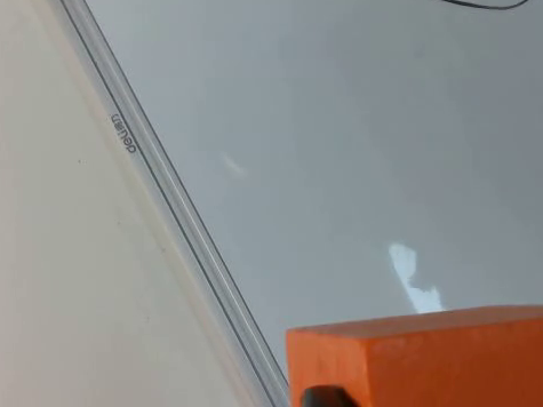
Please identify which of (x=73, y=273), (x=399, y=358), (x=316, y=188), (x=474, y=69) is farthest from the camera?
(x=474, y=69)

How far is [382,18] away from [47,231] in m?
0.21

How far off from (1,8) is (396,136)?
0.21 metres

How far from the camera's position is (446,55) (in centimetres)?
38.6

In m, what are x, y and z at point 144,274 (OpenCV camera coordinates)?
(-0.061, 0.034, 0.335)

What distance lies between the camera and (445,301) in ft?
1.14

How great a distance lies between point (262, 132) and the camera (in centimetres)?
36.1

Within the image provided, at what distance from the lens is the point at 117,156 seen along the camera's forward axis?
1.149ft

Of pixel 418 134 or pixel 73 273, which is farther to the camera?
pixel 418 134

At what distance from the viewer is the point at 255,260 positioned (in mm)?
341

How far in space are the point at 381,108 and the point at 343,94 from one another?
0.02 metres

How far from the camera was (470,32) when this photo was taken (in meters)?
0.39

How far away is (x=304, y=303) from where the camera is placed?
33.8 centimetres

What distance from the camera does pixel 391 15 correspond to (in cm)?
38.9

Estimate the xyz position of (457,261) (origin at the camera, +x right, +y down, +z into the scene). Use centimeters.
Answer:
(9.3, 2.9, 35.3)

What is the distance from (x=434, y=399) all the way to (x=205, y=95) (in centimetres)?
27.5

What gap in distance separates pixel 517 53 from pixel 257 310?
7.91 inches

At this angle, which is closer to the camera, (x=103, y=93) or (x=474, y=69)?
(x=103, y=93)

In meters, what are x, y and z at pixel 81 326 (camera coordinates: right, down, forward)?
(-0.089, 0.058, 0.324)

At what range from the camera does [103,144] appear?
352 mm

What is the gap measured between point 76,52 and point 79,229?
3.70 inches

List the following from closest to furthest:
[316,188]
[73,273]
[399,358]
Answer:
[399,358] < [73,273] < [316,188]

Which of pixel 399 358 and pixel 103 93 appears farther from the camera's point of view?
pixel 103 93
